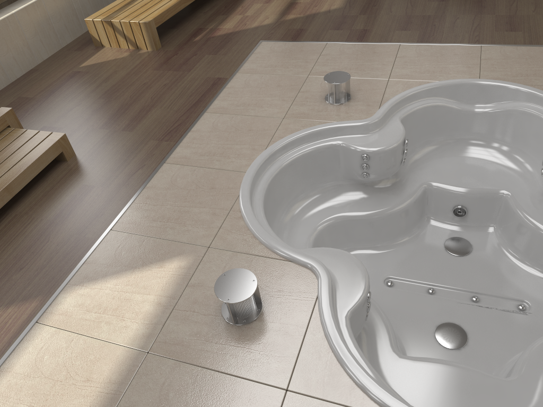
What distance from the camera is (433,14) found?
343 centimetres

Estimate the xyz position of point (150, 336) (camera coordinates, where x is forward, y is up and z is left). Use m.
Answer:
(1.65, -0.47, 0.42)

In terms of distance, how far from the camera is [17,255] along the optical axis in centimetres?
205

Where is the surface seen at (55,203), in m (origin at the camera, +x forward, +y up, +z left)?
(2.30, 0.00, 1.05)

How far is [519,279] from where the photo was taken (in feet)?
7.84

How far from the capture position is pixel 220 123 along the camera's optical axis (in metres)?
2.67

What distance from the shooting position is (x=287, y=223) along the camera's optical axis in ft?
8.24

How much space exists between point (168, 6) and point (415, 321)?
2.93 m

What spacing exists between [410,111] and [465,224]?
0.72 metres

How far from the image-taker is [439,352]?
2150 millimetres

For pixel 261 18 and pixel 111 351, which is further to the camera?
pixel 261 18

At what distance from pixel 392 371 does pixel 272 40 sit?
2506mm

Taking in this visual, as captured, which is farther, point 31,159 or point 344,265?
point 31,159

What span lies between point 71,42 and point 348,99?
2.59 meters

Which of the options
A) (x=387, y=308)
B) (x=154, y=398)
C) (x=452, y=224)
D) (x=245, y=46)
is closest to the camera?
(x=154, y=398)

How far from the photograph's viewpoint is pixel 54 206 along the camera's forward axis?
7.49 ft

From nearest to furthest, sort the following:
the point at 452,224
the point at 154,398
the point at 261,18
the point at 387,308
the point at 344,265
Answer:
the point at 154,398 < the point at 344,265 < the point at 387,308 < the point at 452,224 < the point at 261,18

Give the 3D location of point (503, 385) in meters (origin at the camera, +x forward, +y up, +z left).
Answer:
(1.76, -0.68, -0.87)

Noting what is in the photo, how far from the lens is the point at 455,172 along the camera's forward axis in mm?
2696

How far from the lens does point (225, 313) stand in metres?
1.68

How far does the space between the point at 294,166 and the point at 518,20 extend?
6.57 ft

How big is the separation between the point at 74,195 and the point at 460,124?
216 cm

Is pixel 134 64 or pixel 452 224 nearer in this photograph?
pixel 452 224
